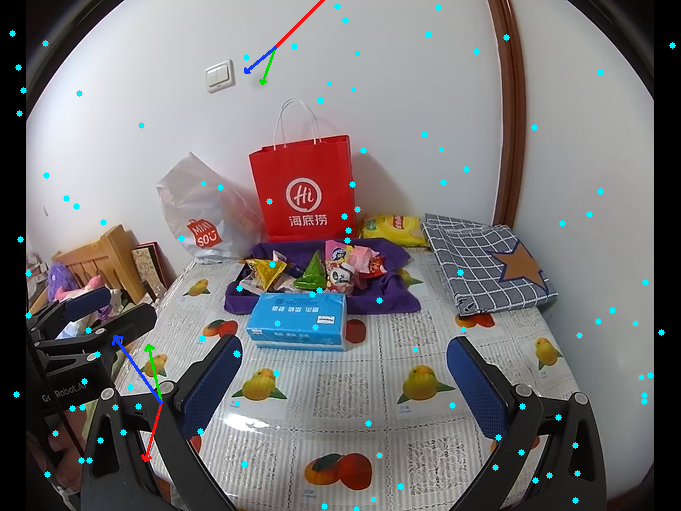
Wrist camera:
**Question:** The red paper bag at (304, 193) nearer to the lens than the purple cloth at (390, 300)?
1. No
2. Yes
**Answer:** 1.

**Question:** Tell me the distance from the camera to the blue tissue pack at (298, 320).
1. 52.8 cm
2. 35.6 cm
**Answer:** 2.

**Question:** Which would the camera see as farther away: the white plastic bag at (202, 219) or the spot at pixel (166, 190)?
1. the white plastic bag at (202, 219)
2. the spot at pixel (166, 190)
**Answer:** 1.

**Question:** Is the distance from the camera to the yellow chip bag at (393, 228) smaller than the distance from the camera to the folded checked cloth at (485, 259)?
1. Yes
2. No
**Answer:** 2.

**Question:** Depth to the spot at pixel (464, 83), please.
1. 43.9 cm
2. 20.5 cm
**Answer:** 1.

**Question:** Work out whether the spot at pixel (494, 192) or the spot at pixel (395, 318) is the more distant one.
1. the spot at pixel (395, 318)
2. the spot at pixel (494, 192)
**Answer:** 2.

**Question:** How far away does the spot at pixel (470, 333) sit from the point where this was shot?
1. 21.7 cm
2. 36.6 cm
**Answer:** 2.

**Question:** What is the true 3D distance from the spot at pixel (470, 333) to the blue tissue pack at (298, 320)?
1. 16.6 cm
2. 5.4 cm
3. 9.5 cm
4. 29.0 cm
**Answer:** 4.

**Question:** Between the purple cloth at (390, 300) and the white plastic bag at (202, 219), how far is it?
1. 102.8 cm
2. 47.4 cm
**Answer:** 2.

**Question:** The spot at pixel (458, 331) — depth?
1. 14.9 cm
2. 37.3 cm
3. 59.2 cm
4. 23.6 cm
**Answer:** 2.

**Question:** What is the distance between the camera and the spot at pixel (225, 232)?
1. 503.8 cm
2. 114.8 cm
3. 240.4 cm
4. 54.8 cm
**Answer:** 4.

